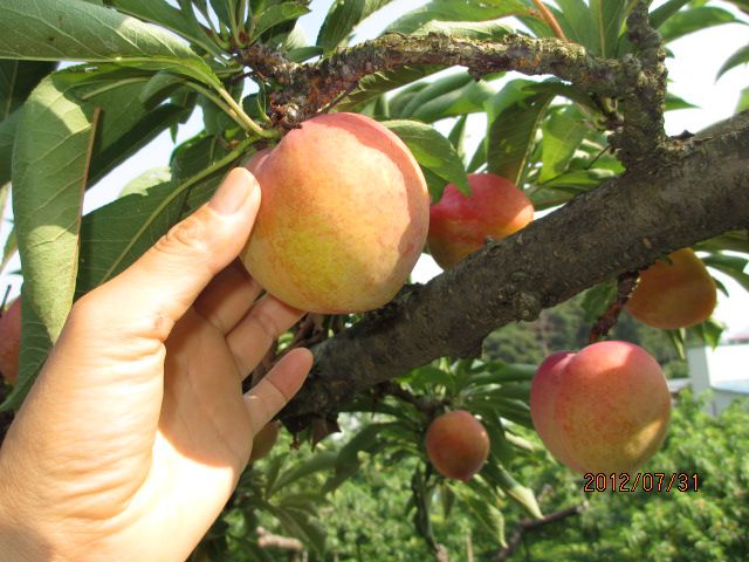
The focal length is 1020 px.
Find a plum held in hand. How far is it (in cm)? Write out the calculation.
Pixel: (337, 216)
Endpoints: (314, 312), (361, 115)
Span in pixels = sqrt((361 - 314)^2 + (312 - 115)^2) = 203 px
Physical span: about 6.8 cm
Depth = focal length * physical span / span in pixels = 1020 * 6.8 / 203 = 34.2 cm
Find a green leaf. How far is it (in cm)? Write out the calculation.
Pixel: (50, 220)
Endpoints: (15, 405), (57, 73)
Span in pixels = sqrt((57 - 15)^2 + (405 - 73)^2) = 335 px
Physical span: about 11.3 cm
Depth = focal length * physical span / span in pixels = 1020 * 11.3 / 335 = 34.4 cm
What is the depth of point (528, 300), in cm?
39.2
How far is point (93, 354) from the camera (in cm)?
32.3
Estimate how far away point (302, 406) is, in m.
0.510
